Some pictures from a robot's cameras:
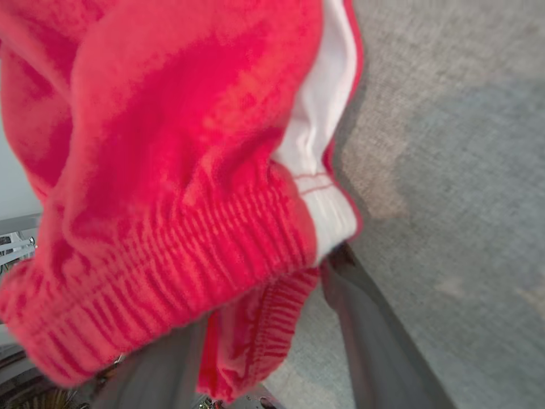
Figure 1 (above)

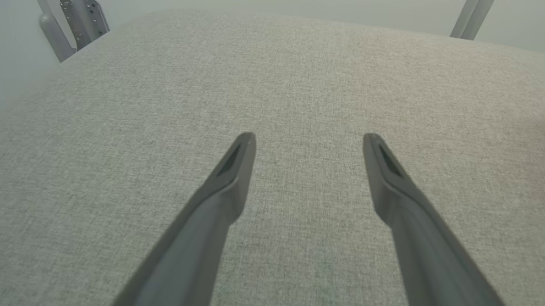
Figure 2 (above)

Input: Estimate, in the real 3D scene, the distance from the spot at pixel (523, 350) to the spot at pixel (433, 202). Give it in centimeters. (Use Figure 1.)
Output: Around 4.7cm.
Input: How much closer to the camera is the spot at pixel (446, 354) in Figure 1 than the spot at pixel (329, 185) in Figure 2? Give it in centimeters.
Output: 8.8cm.
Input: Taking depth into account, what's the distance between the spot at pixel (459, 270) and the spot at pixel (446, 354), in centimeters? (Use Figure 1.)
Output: Around 2.9cm.
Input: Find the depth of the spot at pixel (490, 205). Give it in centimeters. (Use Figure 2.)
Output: Around 16.2cm.
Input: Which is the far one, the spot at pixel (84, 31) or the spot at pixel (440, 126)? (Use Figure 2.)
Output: The spot at pixel (84, 31).
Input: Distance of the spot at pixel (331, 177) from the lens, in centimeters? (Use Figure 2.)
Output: Around 17.7cm.
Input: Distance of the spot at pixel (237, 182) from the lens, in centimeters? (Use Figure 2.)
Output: Around 8.8cm.
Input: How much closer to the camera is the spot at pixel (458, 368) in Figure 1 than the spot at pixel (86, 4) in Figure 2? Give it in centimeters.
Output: 63.9cm.
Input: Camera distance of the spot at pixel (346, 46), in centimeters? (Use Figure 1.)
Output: Around 7.3cm.
